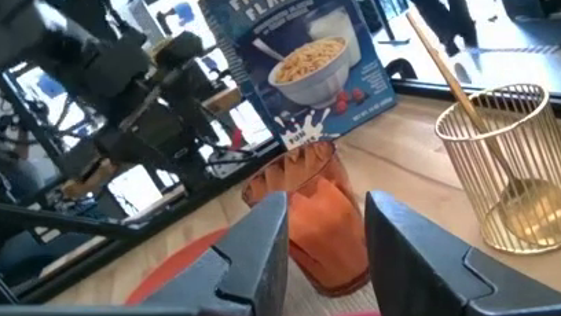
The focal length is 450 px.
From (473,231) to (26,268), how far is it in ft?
2.44

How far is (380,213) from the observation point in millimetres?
92

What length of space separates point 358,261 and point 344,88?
0.42m

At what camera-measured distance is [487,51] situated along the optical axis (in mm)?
3042

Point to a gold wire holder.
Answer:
(513,169)

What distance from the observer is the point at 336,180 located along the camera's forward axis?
0.39m

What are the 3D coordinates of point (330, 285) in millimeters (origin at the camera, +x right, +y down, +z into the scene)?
(46, 116, 413)

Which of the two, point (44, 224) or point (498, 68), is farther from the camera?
point (498, 68)

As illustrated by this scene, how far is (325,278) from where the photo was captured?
0.41 m

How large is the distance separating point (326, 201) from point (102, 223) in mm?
533

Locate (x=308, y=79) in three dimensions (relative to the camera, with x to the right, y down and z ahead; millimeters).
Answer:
(47, -133, 744)

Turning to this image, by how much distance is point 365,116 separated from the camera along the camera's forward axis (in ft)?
2.59

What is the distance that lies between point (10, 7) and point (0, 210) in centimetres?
47.9

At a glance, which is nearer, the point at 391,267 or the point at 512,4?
the point at 391,267

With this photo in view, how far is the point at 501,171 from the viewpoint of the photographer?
33.3 centimetres

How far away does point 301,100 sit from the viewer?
75.1cm

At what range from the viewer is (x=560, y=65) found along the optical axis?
2.35 metres

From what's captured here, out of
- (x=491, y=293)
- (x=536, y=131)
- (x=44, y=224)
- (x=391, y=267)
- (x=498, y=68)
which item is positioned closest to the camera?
(x=491, y=293)
